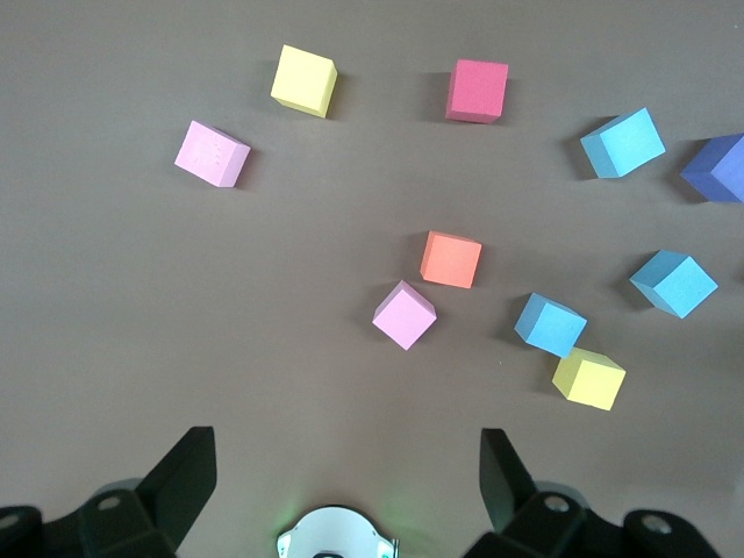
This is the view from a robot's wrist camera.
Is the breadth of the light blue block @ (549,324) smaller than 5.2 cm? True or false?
False

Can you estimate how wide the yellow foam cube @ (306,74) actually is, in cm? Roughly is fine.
7

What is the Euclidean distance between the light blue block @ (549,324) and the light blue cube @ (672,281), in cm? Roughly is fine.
16

